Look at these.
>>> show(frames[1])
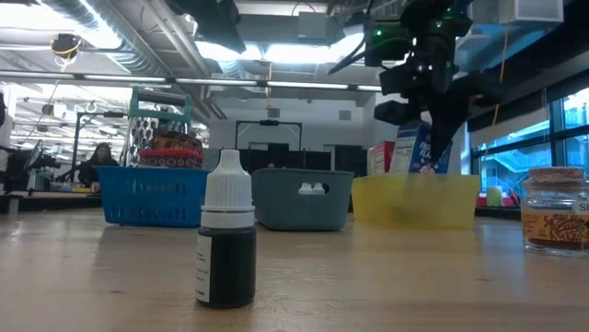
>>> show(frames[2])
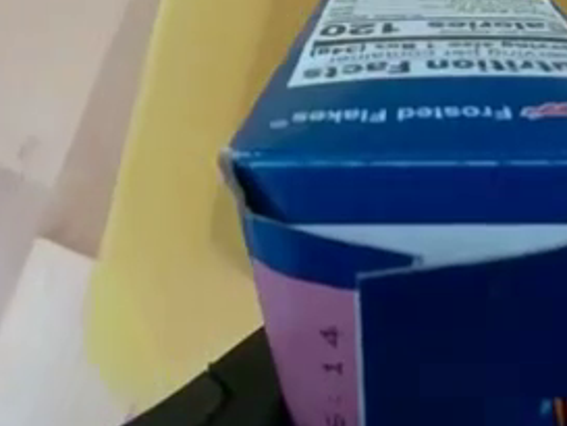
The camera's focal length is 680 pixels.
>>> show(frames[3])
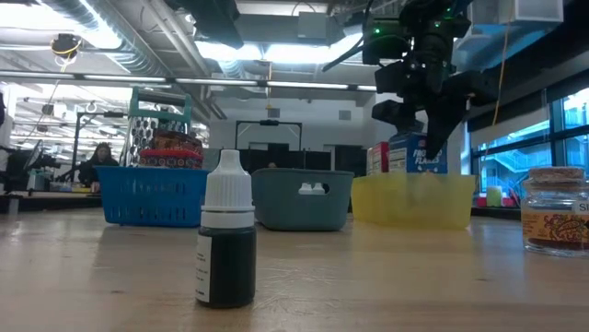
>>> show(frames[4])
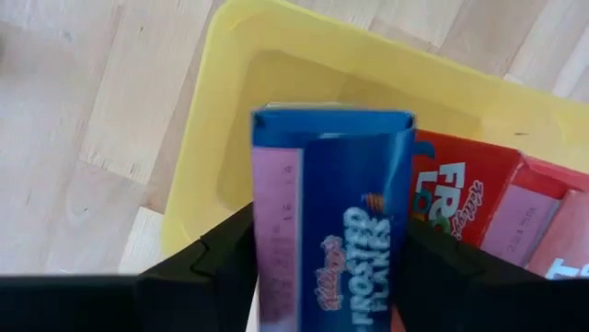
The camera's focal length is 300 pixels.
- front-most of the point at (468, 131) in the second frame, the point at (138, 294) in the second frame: the point at (468, 131) in the second frame
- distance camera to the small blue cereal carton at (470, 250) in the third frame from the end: 2.2 inches
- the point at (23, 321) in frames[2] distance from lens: 8.6 inches
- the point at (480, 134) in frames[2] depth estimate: 2.2 inches
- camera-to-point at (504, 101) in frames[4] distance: 7.7 inches
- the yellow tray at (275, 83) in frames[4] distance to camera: 7.4 inches
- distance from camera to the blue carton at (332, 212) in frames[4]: 2.8 inches
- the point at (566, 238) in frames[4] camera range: 3.2 inches
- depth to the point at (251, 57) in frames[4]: 7.3 inches
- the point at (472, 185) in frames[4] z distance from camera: 3.5 inches
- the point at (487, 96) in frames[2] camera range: 2.5 inches
